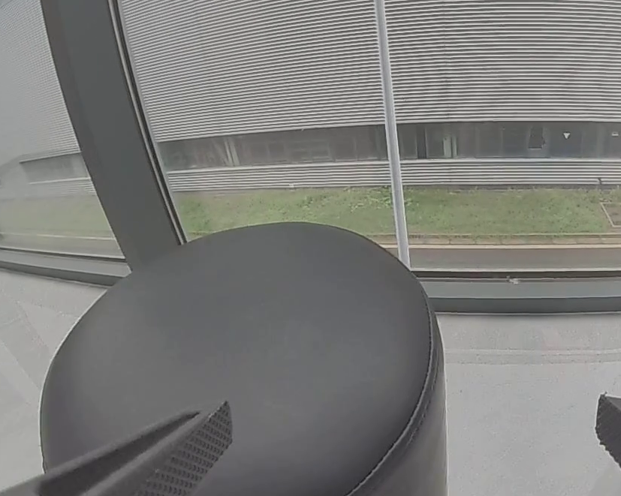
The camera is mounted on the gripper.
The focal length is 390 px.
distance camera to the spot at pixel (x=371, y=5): 63.7 centimeters
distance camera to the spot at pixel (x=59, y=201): 127.5 centimeters
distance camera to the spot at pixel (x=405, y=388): 21.8 centimeters
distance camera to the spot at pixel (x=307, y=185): 89.7 centimeters
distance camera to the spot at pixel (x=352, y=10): 65.3 centimeters
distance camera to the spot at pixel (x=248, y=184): 95.0 centimeters
